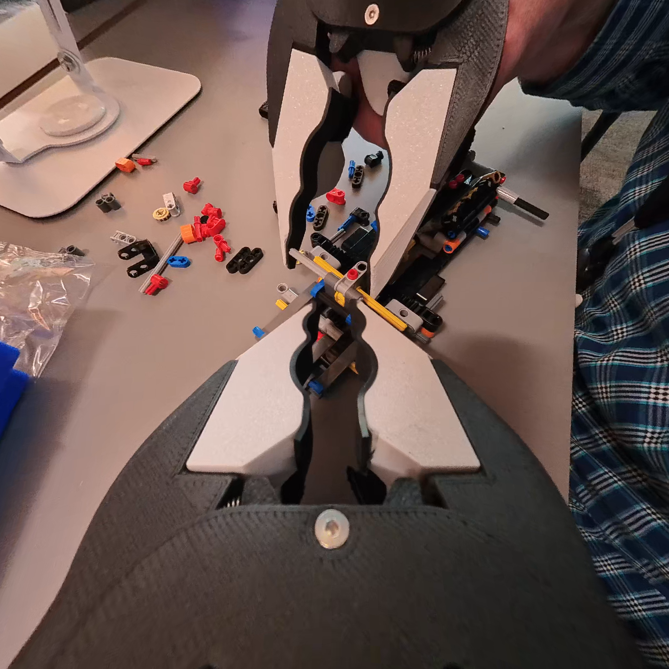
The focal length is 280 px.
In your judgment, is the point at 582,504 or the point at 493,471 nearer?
the point at 493,471

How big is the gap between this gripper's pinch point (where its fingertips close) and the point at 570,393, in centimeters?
14.3

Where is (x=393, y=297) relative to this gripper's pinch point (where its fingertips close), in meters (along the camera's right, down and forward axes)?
(0.038, -0.008, 0.027)

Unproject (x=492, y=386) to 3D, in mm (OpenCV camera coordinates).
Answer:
(92, 30, 163)

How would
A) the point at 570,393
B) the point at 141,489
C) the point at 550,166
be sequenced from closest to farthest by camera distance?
the point at 141,489 → the point at 570,393 → the point at 550,166

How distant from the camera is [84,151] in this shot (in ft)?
0.87

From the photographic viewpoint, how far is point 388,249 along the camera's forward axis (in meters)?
0.14

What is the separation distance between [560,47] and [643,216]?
10.7 centimetres

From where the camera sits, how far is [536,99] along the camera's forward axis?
27.1cm

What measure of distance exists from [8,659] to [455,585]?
0.21m

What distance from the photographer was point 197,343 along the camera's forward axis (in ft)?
0.60

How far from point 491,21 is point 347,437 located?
0.18 meters

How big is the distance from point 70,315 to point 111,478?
0.12 metres

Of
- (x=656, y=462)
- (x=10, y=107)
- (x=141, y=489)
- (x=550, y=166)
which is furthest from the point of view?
(x=10, y=107)

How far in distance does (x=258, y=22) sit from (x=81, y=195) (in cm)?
33.2

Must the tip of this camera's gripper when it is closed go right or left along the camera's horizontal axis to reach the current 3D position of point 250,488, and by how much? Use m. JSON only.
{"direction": "left", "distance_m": 0.018}

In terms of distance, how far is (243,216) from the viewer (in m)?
0.23

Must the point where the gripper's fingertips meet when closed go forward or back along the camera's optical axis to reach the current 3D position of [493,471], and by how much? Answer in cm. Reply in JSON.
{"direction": "back", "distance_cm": 9.0}

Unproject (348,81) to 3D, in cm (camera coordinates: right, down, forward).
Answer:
(0.7, -12.9, 14.3)

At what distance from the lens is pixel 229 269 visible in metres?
0.20

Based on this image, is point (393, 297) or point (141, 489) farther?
point (393, 297)

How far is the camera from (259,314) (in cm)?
19.0

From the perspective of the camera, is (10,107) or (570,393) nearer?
(570,393)

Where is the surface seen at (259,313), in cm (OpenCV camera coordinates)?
(-5.1, -1.4, 19.0)

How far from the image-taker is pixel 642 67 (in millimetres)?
179

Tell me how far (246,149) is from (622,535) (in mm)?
394

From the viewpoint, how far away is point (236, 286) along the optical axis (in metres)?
0.20
